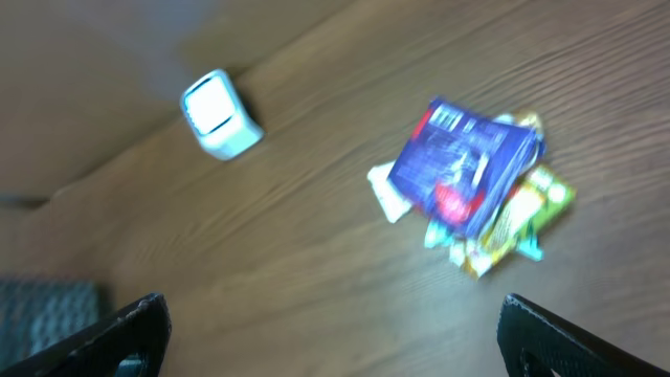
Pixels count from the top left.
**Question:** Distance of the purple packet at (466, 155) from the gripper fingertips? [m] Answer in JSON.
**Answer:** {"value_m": 0.296}

